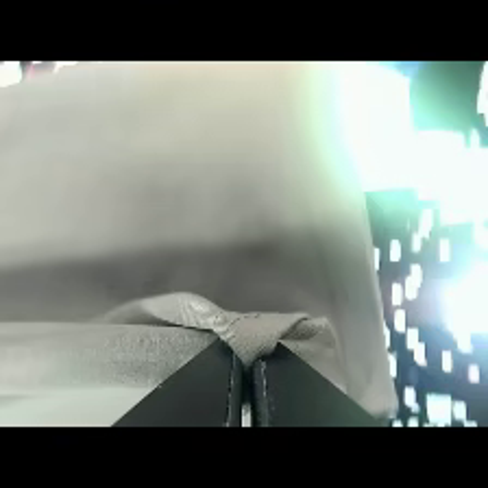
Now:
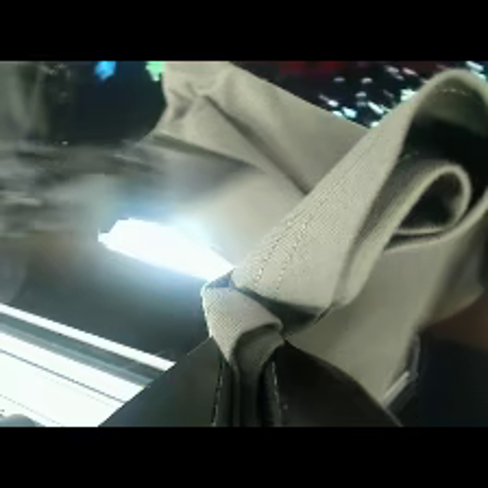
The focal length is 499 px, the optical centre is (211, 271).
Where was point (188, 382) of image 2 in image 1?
on the gripper
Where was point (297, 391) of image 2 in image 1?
on the gripper
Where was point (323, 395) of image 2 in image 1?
on the gripper
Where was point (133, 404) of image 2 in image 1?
on the gripper
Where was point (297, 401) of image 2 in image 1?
on the gripper
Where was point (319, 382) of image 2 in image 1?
on the gripper
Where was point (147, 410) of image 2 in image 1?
on the gripper
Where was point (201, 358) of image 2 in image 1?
on the gripper
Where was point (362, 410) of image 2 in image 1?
on the gripper
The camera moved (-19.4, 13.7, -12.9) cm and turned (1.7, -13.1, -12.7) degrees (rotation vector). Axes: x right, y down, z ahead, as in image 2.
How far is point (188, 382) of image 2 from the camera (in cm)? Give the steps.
In image 1: it moves with the camera, so can't triangulate
Depth ≈ 11.9 cm
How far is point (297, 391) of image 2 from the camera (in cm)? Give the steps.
In image 1: it moves with the camera, so can't triangulate
Depth ≈ 11.6 cm
